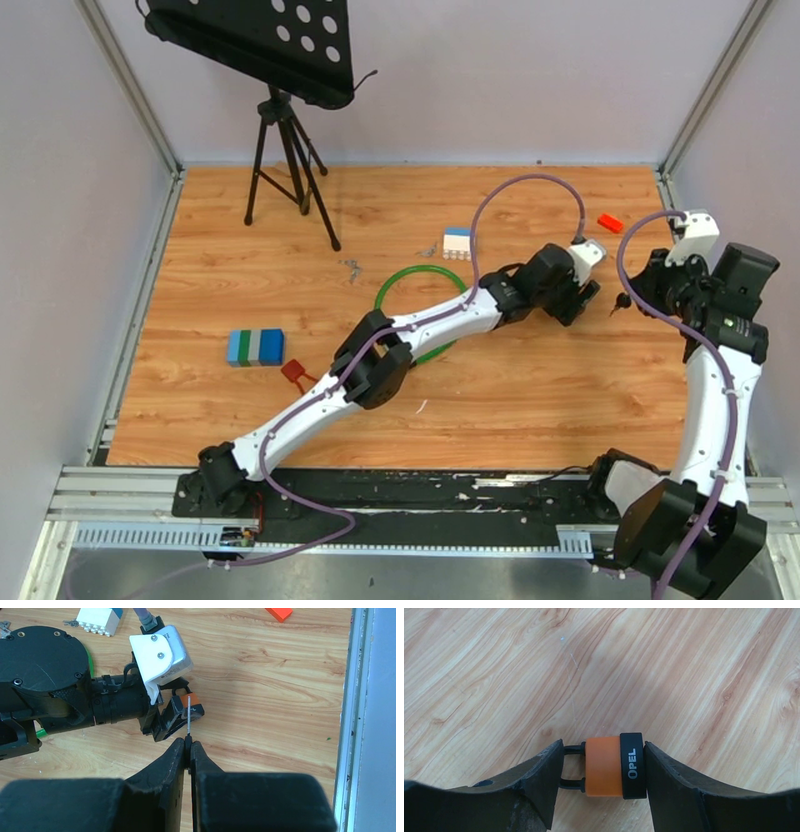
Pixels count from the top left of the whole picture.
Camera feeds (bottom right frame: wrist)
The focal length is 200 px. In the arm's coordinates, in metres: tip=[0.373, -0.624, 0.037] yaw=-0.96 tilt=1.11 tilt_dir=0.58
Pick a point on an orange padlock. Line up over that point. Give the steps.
Orange padlock: at (604, 769)
Where the gripper would land: (603, 745)
Offset right in the image ≈ 0.000 m
Offset up in the image ≈ -0.017 m
Image right, in the arm's axes = (cos(yaw), sin(yaw)) = (cos(-0.96), sin(-0.96)) = (0.574, -0.819)
Image up, in the arm's axes = (-sin(yaw), cos(yaw)) = (0.819, 0.574)
Move = offset right × image right + offset up × image up = 0.000 × (0.574, -0.819) + (-0.017) × (0.819, 0.574) = (-0.014, -0.010) m
Goal = tip + move = (0.373, -0.624) + (-0.014, -0.010) = (0.359, -0.634) m
Length of the move = √((-0.014)² + (-0.010)²) = 0.017 m
Lined up before moving (within 0.02 m)? 0.017 < 0.02, so yes
